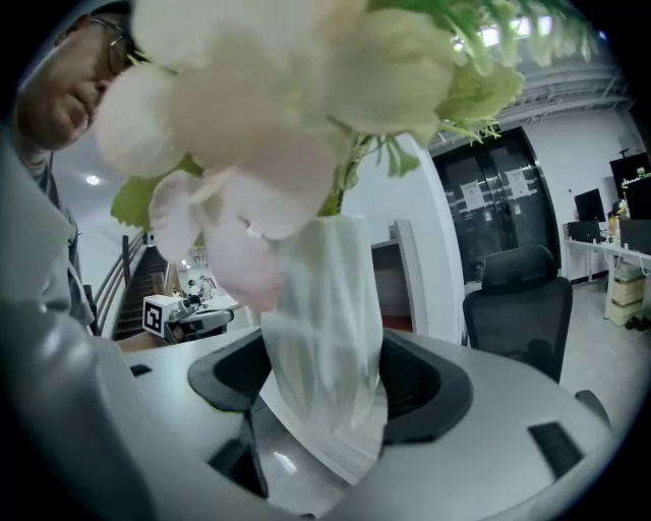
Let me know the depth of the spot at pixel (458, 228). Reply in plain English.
I'd estimate 222.0 cm.
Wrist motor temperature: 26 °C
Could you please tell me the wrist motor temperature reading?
26 °C
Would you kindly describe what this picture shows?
A fisheye view of an office-like room shows pale flowers in a white vase close to the camera, black gripper fingers around the vase, a person wearing glasses on the left, and a black office chair on the right.
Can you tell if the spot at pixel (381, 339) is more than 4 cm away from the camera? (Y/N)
Y
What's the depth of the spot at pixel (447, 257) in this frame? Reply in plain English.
Estimated at 38.5 cm.
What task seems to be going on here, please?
Possibly handling or arranging flowers
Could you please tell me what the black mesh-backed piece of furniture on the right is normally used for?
It is an office chair, normally used for sitting on, often at a desk.
